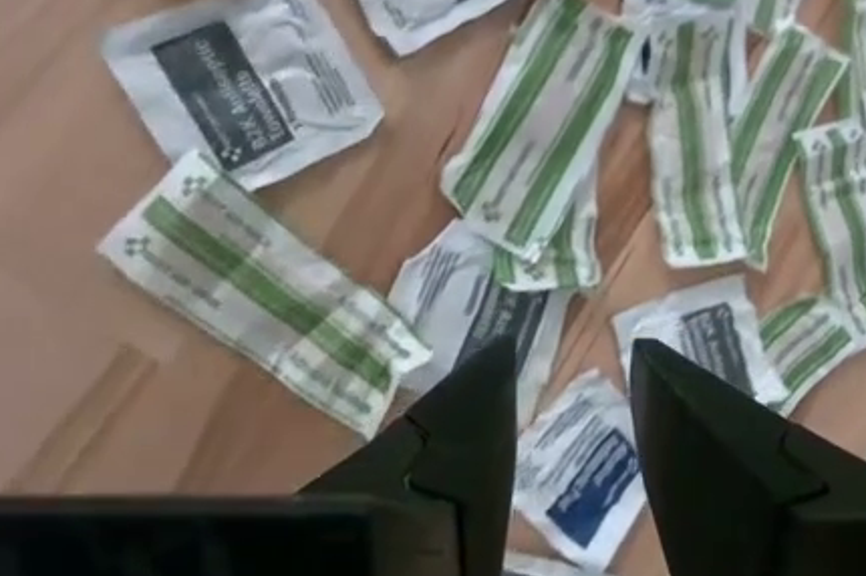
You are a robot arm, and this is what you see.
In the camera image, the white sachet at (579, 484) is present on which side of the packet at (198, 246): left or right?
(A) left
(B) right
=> B
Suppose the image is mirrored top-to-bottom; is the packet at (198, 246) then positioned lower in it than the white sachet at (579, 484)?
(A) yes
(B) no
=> A
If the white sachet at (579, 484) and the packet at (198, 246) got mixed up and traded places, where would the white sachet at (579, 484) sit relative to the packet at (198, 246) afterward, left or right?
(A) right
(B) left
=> B
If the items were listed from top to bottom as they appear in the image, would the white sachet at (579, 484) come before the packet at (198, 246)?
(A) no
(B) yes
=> A
